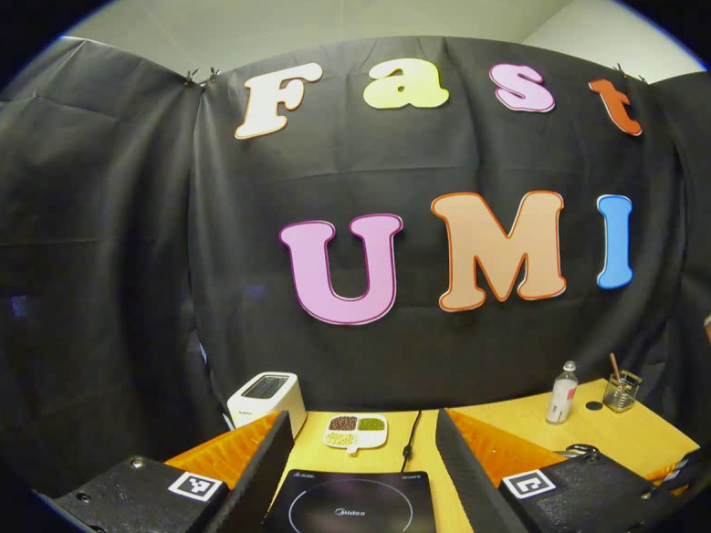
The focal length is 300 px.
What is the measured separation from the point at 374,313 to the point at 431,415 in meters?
0.352

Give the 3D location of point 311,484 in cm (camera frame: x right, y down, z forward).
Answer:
(-8.5, 44.5, 38.5)

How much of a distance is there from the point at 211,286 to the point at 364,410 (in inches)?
23.30

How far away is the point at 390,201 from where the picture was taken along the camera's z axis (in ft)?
2.213

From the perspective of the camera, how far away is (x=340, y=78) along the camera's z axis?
0.692 meters

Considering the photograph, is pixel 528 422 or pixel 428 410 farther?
pixel 428 410

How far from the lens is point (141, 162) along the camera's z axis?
2.134ft

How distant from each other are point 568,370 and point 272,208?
859 millimetres

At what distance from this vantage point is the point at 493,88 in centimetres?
60.9

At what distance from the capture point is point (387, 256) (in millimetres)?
684

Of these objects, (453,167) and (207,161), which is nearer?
(453,167)

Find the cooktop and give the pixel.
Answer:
(350,521)

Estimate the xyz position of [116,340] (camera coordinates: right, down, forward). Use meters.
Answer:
(-0.609, 0.197, 0.530)

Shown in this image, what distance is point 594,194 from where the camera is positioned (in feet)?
1.899

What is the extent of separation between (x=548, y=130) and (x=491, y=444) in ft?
2.832

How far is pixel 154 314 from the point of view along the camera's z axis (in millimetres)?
663

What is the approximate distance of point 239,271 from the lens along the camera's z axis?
76.1cm
